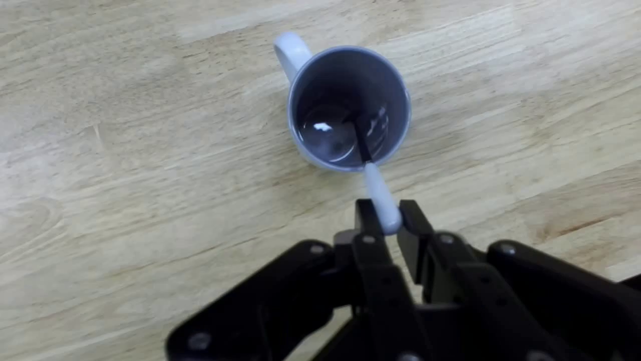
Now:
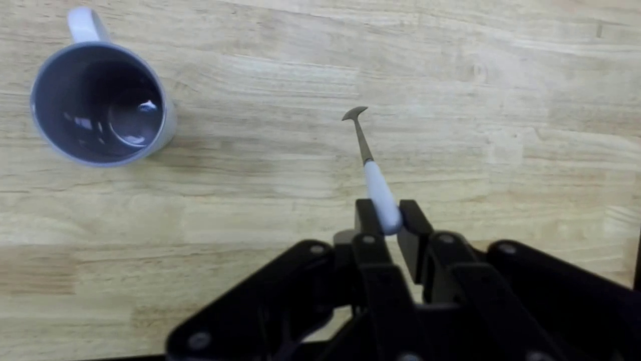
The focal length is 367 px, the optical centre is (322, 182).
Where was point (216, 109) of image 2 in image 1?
hidden
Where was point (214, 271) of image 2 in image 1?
hidden
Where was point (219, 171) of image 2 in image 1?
[413, 159]
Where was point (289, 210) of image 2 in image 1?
[494, 174]
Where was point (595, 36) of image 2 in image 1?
out of view
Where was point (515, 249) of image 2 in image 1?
on the gripper
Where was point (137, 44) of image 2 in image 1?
hidden
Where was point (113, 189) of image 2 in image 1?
[326, 210]
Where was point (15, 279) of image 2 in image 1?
hidden
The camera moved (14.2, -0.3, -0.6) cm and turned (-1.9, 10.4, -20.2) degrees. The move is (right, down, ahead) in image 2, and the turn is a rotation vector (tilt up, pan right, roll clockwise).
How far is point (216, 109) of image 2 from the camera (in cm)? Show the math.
Same point in image 1: hidden, so can't triangulate
Depth ≈ 39.2 cm
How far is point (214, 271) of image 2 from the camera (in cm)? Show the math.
Same point in image 1: hidden, so can't triangulate
Depth ≈ 40.8 cm
